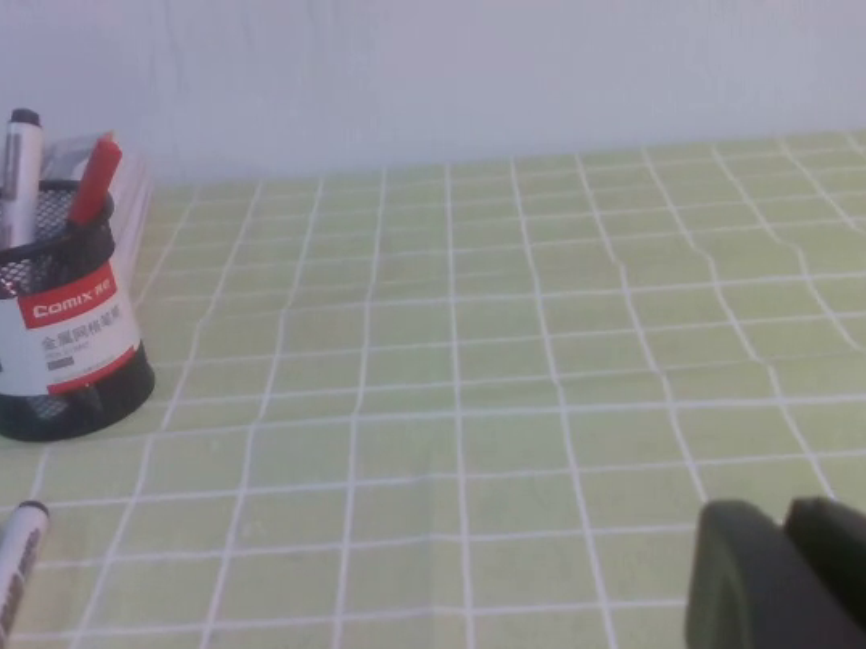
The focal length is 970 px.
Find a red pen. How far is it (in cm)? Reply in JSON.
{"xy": [94, 176], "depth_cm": 46.3}
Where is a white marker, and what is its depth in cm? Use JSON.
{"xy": [18, 152], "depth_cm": 47.1}
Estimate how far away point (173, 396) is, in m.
0.499
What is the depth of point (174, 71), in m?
0.730
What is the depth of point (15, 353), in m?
0.451
